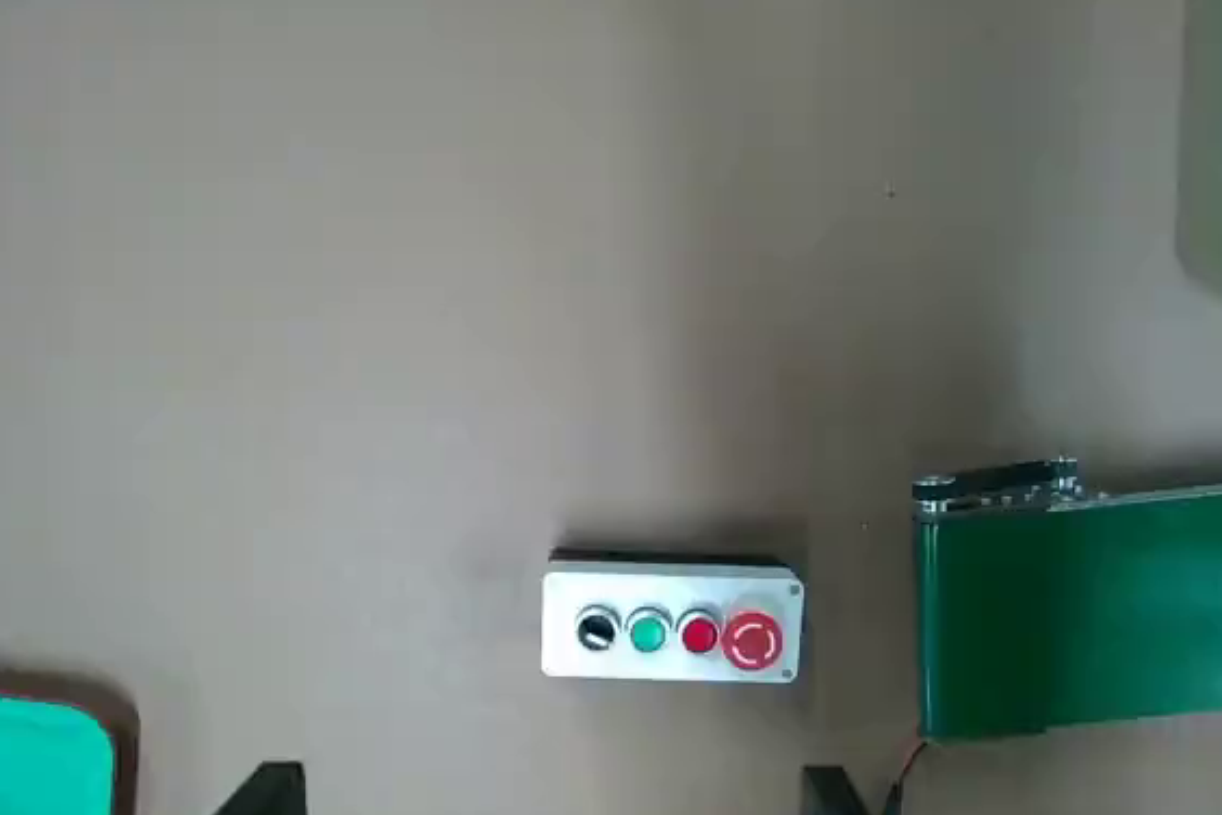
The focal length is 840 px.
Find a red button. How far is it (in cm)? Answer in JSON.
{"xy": [752, 640], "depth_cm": 53.2}
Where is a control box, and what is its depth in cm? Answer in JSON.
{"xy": [622, 618], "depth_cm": 54.6}
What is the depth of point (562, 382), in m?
0.588
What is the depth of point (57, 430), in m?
0.587
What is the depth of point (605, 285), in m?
0.576
